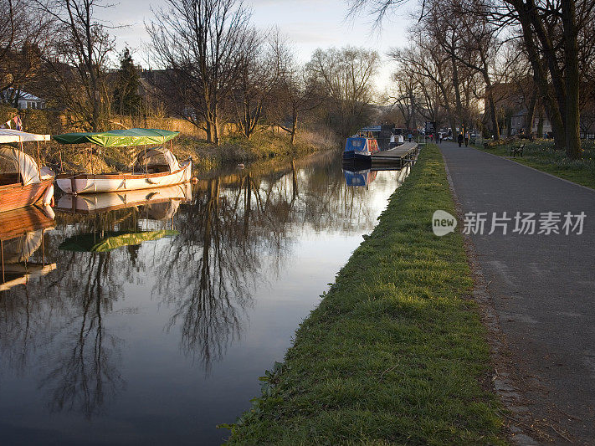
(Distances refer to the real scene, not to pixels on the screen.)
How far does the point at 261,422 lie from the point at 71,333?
13.7 feet

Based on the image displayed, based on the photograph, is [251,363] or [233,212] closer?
[251,363]

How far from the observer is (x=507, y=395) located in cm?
452

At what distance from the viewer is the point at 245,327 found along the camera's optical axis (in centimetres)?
779

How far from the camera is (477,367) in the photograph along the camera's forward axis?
5009 millimetres

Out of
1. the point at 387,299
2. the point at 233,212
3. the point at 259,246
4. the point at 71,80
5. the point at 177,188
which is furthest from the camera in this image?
the point at 71,80

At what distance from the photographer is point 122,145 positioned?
73.1ft

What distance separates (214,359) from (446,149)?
46.7 m

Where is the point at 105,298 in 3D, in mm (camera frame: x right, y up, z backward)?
(-3304, -1298, -9084)

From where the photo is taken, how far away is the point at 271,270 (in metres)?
10.8

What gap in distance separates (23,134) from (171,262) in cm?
1010

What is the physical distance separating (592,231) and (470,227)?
2.36 metres

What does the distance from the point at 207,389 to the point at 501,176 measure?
18940 mm

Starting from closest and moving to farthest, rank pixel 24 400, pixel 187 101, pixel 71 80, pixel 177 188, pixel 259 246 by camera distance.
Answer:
pixel 24 400, pixel 259 246, pixel 177 188, pixel 71 80, pixel 187 101

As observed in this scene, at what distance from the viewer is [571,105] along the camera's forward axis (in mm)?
25033

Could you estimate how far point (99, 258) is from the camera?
11.8 meters

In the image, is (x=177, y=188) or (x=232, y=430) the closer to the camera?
(x=232, y=430)

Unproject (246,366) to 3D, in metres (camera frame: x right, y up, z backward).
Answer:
(-0.62, -1.75, -6.46)

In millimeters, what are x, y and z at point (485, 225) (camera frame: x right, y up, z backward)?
(4190, -56, -11972)

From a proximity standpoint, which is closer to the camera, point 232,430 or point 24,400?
point 232,430

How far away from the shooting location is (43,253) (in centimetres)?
1207

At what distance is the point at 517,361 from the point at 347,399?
179 centimetres

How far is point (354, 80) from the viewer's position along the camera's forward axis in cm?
7312
